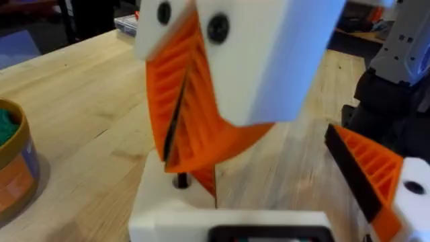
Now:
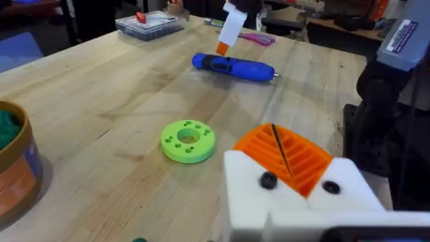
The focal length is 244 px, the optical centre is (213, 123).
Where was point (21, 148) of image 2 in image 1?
[19, 147]
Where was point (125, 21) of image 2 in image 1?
[124, 20]
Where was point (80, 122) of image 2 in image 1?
[78, 120]
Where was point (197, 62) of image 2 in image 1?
hidden
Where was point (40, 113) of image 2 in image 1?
[38, 111]
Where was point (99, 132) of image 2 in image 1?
[97, 131]
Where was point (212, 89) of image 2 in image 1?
hidden
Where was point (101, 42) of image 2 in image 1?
[99, 41]
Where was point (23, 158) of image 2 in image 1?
[20, 157]
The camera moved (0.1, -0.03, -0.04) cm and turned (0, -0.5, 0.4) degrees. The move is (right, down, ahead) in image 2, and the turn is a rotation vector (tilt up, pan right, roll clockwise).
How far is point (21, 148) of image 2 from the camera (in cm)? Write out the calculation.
In image 1: (19, 147)
Lens distortion: small
Corrected for the turn = (19, 147) rotated by (0, 0.5, -0.4) degrees = (23, 148)
Shift in x = 23 - 21 = 2 px, too small to triangulate
Depth by eye ≈ 25.5 cm
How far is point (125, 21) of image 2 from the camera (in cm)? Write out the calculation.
In image 1: (124, 20)
Lens distortion: small
Corrected for the turn = (124, 20) rotated by (0, 0.5, -0.4) degrees = (126, 21)
Shift in x = 126 - 125 = 1 px, too small to triangulate
Depth by eye ≈ 76.5 cm
